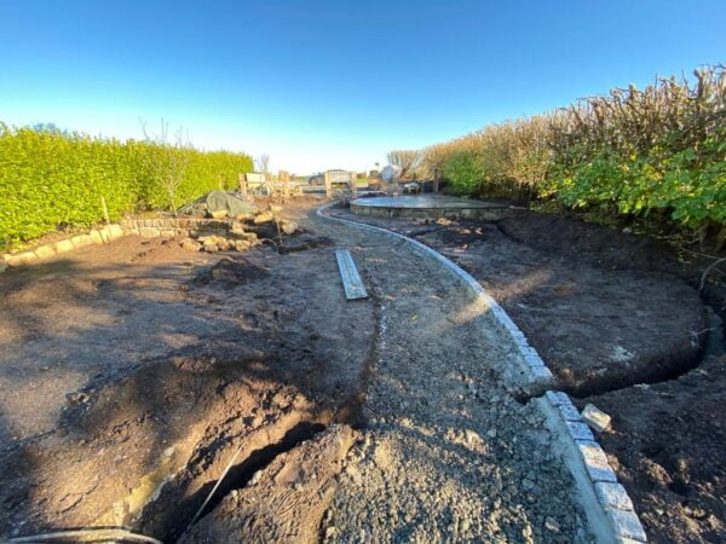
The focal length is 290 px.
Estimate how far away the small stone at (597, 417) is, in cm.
195.5
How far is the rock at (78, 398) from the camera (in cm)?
222.4
